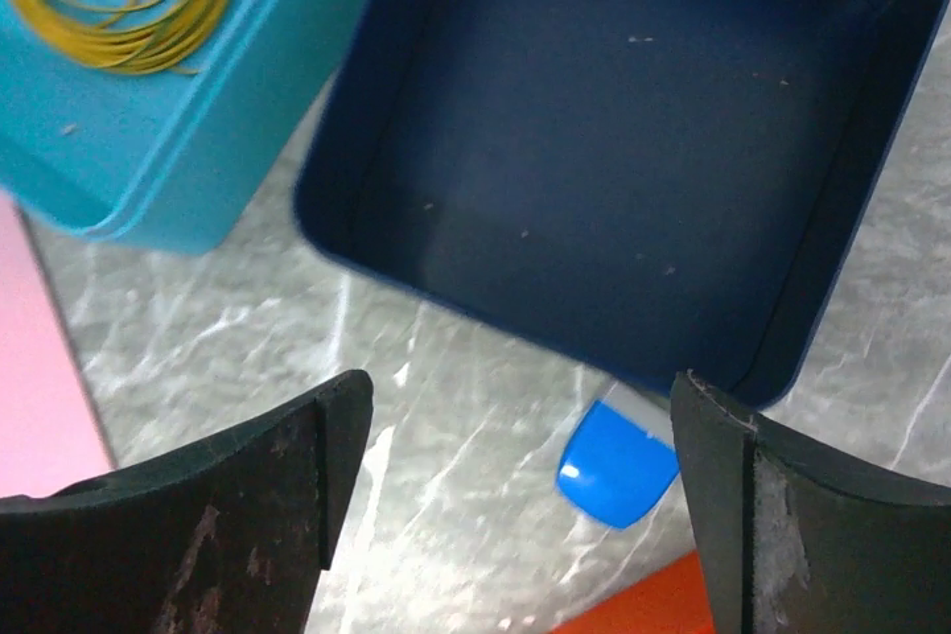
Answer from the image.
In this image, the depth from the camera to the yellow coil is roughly 0.248 meters.
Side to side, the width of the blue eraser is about 0.042 meters.
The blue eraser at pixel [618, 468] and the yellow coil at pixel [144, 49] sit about 0.270 meters from each other.
